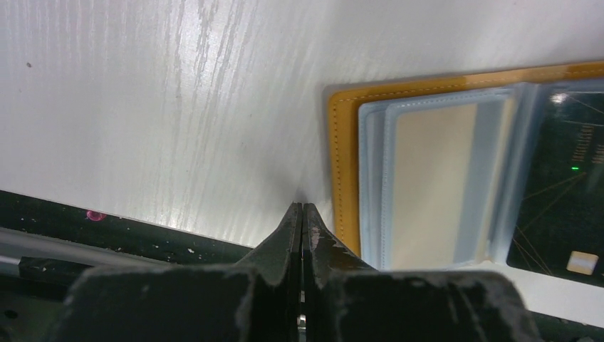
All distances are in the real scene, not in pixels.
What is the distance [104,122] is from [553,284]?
0.856 ft

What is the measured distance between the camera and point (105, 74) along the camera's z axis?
0.118m

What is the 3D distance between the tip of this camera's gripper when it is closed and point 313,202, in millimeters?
6

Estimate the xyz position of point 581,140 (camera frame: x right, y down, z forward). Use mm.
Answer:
(113, -13, 125)

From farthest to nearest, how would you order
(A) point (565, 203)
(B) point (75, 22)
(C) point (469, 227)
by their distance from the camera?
1. (C) point (469, 227)
2. (A) point (565, 203)
3. (B) point (75, 22)

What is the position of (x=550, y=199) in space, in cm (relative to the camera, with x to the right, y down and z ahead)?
(10.8, 1.2, 13.4)

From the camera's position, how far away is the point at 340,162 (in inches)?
5.53

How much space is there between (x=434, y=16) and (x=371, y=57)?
1.09 inches

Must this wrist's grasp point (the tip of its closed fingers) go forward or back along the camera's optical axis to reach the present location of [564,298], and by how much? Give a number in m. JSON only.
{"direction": "forward", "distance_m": 0.046}

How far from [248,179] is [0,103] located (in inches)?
3.98

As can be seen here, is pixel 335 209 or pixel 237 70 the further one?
pixel 335 209

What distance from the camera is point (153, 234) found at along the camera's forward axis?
0.506 feet

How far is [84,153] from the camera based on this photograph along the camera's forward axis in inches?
5.19

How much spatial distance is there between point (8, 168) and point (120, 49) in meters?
0.076

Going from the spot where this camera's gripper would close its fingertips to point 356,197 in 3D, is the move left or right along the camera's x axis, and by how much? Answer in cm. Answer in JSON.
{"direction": "right", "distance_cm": 2.6}

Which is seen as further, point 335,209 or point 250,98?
point 335,209

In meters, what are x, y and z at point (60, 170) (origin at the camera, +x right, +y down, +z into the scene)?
(-0.109, -0.001, 0.134)

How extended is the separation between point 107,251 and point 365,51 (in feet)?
0.536

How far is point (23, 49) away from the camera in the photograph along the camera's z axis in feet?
0.370

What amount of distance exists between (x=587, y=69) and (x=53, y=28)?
21.2 centimetres

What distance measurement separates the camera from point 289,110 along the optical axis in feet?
0.425

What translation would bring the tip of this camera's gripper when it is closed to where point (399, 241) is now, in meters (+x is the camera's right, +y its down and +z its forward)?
(0.048, 0.016, 0.006)

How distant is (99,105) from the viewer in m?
0.123

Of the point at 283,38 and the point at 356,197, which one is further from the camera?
the point at 356,197

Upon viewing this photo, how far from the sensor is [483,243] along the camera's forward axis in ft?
0.518

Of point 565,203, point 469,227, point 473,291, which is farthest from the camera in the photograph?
point 469,227

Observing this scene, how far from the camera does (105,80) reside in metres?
0.119
